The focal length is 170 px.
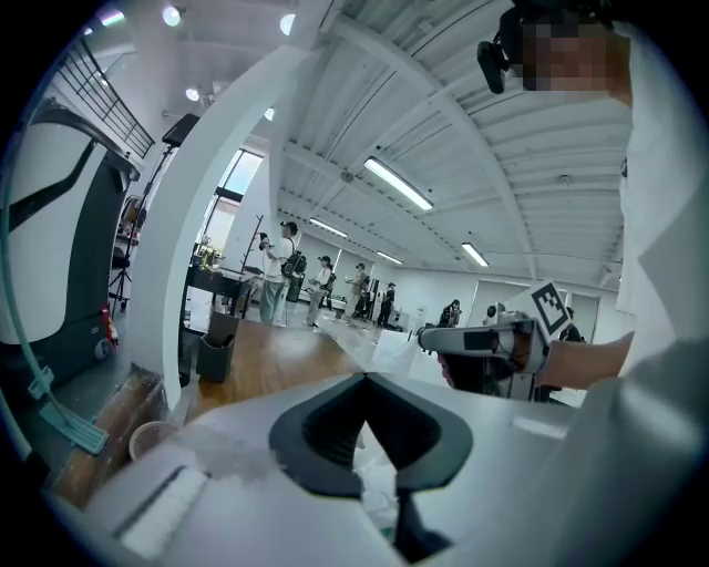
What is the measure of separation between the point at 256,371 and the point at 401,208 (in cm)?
322.0

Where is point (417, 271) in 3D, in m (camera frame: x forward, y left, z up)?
(4.633, -1.680, 0.395)

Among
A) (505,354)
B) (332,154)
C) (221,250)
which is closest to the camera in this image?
(505,354)

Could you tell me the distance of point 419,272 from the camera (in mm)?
4598

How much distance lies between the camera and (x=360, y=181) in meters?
2.478

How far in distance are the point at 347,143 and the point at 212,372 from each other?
2603 mm

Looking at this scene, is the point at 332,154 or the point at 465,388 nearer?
the point at 465,388

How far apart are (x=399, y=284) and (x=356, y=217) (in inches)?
87.20

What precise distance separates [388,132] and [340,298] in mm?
3964

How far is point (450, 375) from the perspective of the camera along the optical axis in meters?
0.179

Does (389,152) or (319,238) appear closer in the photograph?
(389,152)

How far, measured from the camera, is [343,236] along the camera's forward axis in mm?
4507

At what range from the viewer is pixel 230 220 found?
4.416 metres

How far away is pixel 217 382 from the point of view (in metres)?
0.316

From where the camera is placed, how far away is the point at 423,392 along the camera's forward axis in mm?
76

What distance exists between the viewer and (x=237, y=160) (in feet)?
13.345

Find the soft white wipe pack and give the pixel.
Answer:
(377, 486)

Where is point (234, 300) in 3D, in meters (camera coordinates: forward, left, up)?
(1.143, 0.972, -0.118)
